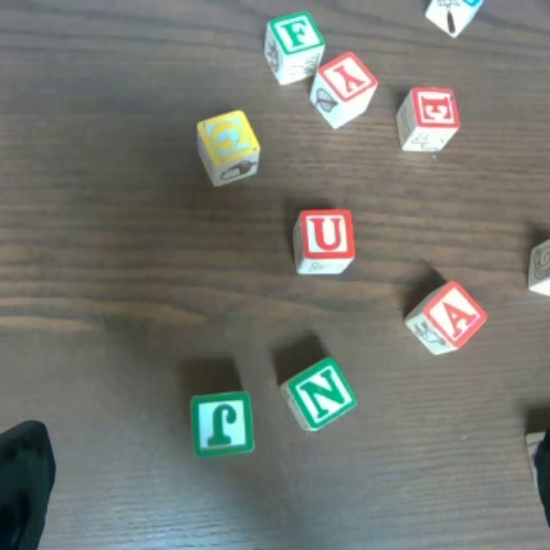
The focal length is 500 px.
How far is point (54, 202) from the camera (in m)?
0.302
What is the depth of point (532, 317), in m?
0.325
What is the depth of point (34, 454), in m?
0.092
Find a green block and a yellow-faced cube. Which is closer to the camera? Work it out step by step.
Green block: at (220, 410), depth ≈ 25.3 cm
Yellow-faced cube: at (223, 132), depth ≈ 29.7 cm
Compare the depths: 25.3 < 29.7
Closer: green block
